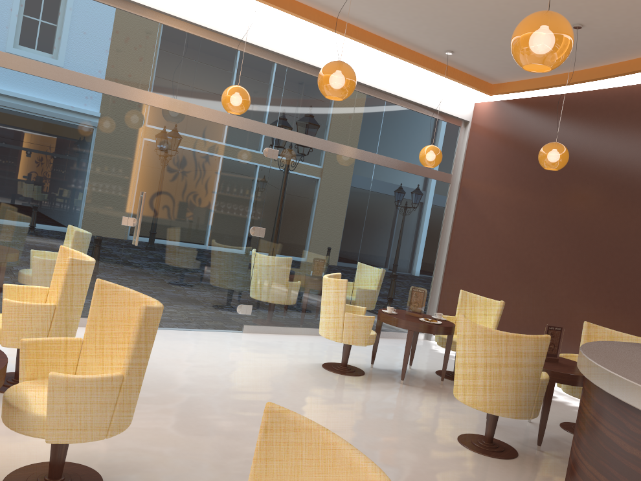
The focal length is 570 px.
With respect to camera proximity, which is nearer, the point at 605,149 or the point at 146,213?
the point at 146,213

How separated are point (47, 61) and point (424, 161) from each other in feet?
14.5

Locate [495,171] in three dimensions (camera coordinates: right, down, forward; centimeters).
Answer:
(258, -102, 847)

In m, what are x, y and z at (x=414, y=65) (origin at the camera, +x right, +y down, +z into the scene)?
(1.28, -2.39, 7.84)

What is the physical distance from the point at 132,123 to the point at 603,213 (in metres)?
5.59

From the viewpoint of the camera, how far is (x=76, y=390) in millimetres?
2605

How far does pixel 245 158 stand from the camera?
23.1ft

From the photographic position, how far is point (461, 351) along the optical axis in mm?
4526

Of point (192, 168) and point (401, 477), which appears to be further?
point (192, 168)

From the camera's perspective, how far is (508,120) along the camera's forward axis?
27.5 feet

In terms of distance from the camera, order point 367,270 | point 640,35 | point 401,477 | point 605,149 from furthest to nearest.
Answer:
1. point 367,270
2. point 605,149
3. point 640,35
4. point 401,477

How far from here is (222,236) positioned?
6.99 meters

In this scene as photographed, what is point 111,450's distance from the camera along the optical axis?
11.2ft

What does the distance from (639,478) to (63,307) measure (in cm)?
359

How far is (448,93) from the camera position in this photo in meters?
8.63

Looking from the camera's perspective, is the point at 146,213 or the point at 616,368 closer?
the point at 616,368

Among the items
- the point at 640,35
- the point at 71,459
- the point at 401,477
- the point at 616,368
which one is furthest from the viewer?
the point at 640,35

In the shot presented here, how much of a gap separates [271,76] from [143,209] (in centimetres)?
228

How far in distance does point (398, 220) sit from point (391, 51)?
2.42 meters

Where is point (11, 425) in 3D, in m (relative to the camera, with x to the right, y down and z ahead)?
(-1.44, 0.86, 2.68)

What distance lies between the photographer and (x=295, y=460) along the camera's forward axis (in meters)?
1.57

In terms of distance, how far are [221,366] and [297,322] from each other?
88.4 inches

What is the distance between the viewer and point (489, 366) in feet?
14.1
